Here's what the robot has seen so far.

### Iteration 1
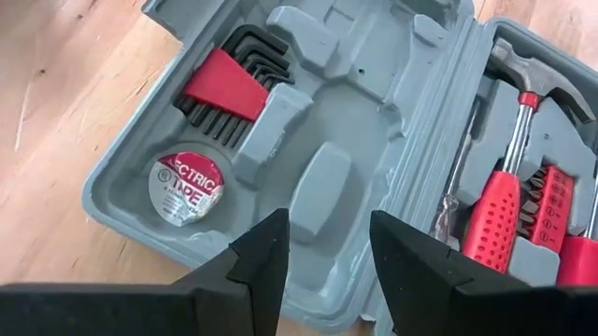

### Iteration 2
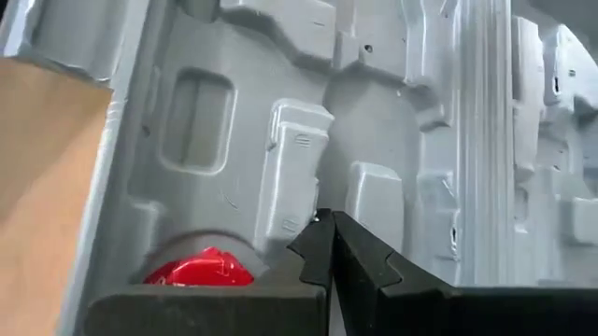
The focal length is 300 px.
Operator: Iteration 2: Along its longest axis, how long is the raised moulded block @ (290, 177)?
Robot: 4.8cm
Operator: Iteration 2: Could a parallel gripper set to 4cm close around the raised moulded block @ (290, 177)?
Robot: Yes
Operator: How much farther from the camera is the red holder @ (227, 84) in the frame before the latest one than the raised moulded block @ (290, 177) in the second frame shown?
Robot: 5.0cm
